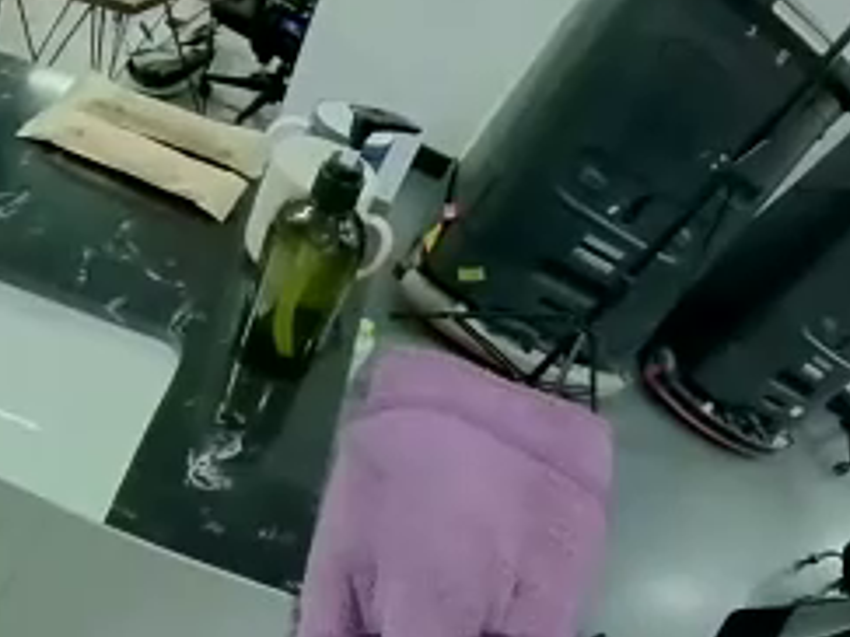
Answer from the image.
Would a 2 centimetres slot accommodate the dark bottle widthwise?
Nope.
